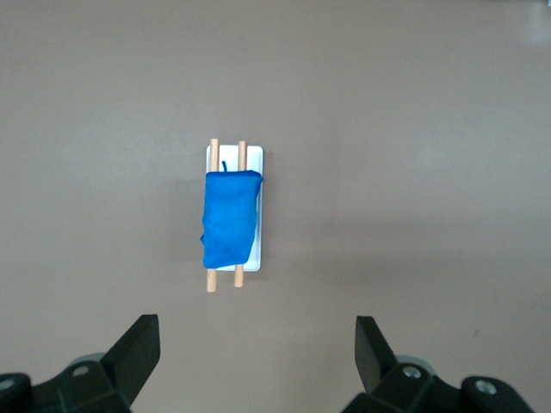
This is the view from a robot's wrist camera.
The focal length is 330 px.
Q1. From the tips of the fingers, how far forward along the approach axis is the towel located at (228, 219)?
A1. 35.8 cm

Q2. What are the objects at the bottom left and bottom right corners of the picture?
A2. They are the fingers of a gripper.

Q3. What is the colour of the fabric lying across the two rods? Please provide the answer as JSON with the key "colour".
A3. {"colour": "blue"}

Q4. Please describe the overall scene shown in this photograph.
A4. The photograph looks toward a plain, greyish surface on which a small group of items is stacked. A piece of fabric lies across two slender rods, with a flat rectangular object beneath them. Parts of a gripper are visible along the lower edge, and the rest of the surface is largely empty.

